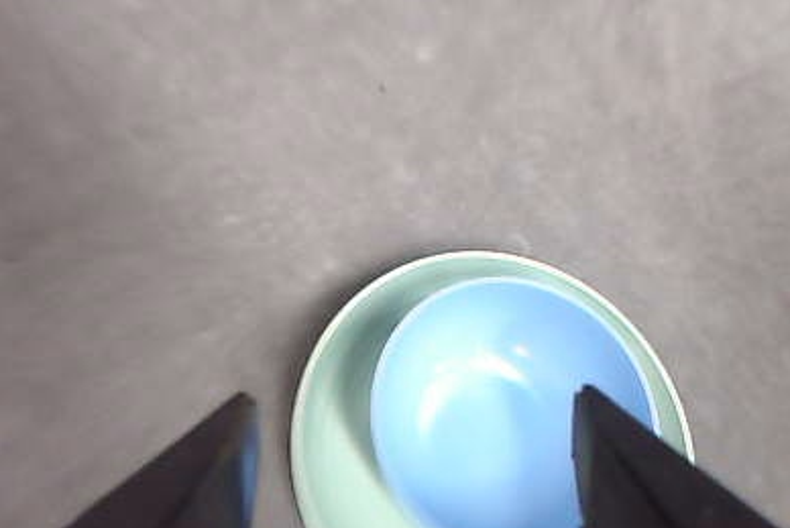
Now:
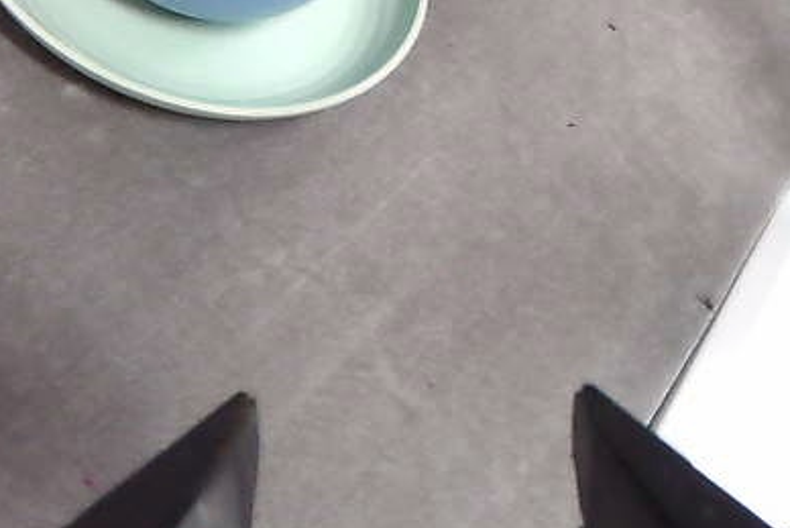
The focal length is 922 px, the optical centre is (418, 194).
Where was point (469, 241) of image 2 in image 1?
out of view
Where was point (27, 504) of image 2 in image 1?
out of view
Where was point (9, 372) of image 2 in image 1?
out of view
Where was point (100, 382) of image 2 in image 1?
out of view
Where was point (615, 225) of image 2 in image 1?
out of view
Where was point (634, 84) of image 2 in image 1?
out of view
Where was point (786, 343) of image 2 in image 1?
out of view
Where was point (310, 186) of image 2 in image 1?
out of view
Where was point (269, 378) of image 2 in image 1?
out of view
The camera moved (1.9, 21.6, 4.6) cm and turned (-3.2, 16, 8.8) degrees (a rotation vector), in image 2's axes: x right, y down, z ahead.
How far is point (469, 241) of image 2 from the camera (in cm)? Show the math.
Match in image 1: out of view, so can't triangulate
Depth ≈ 40.1 cm
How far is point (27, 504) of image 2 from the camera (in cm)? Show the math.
Match in image 1: out of view, so can't triangulate
Depth ≈ 28.6 cm
